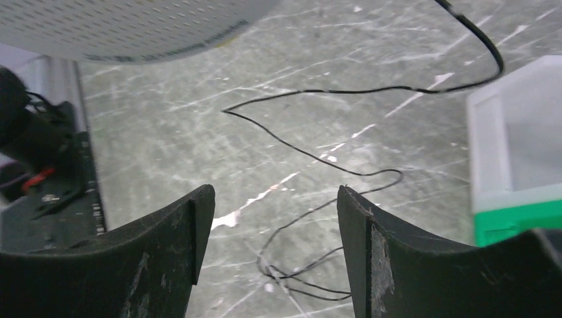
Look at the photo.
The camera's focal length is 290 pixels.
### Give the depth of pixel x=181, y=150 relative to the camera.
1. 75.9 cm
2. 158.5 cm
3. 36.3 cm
3

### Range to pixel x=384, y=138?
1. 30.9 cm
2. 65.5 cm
1

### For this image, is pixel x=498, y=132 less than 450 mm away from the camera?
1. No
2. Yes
2

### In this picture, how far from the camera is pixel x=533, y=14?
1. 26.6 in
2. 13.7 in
2

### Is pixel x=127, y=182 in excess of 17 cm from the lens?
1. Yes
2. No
1

